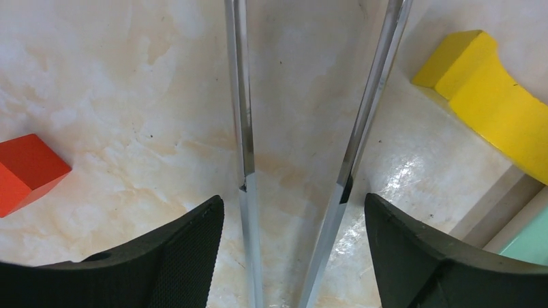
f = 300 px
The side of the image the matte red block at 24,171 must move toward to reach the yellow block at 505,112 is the right.
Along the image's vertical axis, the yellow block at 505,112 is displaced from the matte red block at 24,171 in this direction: up.
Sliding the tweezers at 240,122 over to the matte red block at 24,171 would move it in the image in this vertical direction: down.
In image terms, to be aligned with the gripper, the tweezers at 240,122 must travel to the right.
